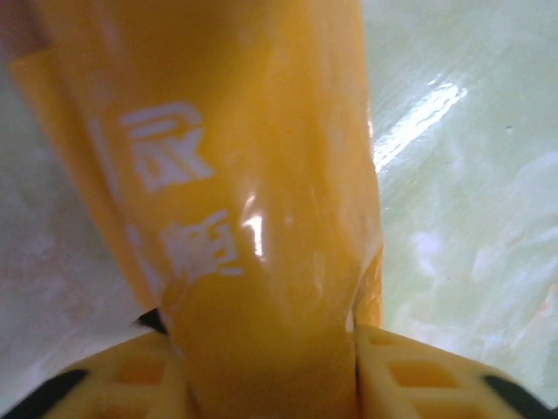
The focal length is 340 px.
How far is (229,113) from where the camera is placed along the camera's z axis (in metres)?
0.058

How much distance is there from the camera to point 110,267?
3.50 inches

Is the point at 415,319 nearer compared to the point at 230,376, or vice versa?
the point at 230,376

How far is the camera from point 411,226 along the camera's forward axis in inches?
3.97

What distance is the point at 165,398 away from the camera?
55mm

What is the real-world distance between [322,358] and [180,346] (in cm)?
2.8

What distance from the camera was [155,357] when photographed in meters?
0.070

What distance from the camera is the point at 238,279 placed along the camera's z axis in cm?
6.3

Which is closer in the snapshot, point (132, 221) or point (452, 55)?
point (132, 221)

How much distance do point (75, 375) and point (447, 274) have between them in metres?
0.104

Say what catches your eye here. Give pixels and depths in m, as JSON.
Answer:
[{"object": "bag", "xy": [234, 175], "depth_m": 0.059}]

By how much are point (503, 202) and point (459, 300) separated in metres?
0.036

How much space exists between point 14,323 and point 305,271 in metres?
0.081

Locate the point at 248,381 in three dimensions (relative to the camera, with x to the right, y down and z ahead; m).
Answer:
(-0.006, 0.033, 0.065)

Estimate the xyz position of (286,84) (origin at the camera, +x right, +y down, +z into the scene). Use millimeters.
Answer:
(1, -23, 62)

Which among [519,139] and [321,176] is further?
[519,139]

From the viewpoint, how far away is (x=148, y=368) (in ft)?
0.227

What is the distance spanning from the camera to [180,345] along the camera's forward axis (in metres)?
0.067
